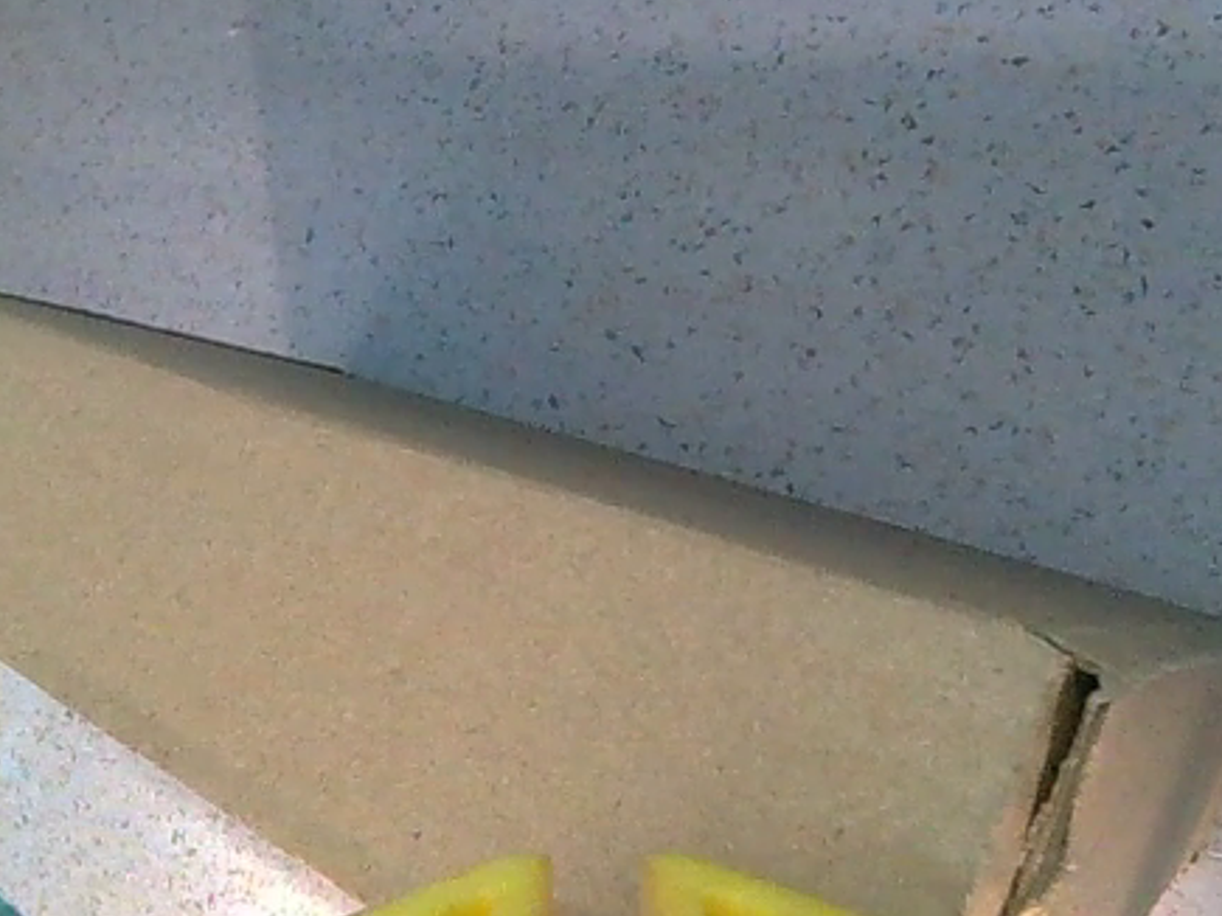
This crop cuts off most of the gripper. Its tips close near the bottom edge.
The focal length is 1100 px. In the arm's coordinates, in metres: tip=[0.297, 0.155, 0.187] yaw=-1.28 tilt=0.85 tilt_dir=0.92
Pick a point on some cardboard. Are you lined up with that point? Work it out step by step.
Cardboard: at (428, 636)
Where the gripper would land if it went straight down: (1053, 788)
Error right in the picture ≈ -0.032 m
Error up in the picture ≈ 0.025 m
Picture right, in the arm's axes = (cos(yaw), sin(yaw)) = (cos(-1.28), sin(-1.28)) = (0.287, -0.958)
Picture up, in the arm's axes = (-sin(yaw), cos(yaw)) = (0.958, 0.287)
Move = error right × picture right + error up × picture up = -0.032 × (0.287, -0.958) + 0.025 × (0.958, 0.287) = (0.015, 0.038) m
New position = tip + move = (0.297, 0.155) + (0.015, 0.038) = (0.312, 0.193) m
Length of the move = √(0.015² + 0.038²) = 0.041 m
Lined up (within 0.02 m)? 0.041 ≥ 0.02, so no
